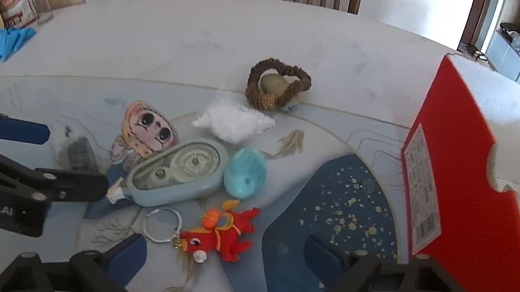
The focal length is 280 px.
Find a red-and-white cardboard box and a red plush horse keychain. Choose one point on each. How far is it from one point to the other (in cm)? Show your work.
Red-and-white cardboard box: at (462, 222), depth ≈ 11.4 cm
Red plush horse keychain: at (196, 242), depth ≈ 18.5 cm
Difference across the image ≈ 15.2 cm
Depth difference = 18.5 - 11.4 = 7.1 cm
Total distance = sqrt(difference across the image^2 + depth difference^2) = sqrt(15.2^2 + 7.1^2) = 16.8 cm
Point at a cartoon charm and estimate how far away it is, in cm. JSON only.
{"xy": [147, 133], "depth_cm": 21.8}
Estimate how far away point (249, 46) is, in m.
0.348
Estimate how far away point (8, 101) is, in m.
0.330
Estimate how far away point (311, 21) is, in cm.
39.7
